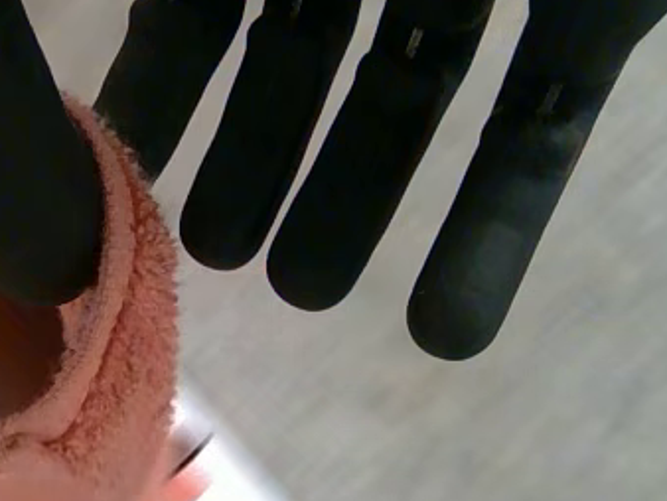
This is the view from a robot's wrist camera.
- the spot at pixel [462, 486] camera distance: 54.8 centimetres
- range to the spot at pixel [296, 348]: 55.0 centimetres
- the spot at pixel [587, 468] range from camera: 54.3 centimetres
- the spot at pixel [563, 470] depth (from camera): 54.4 centimetres
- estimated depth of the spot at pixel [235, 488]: 49.0 centimetres
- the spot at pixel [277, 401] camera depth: 55.2 centimetres
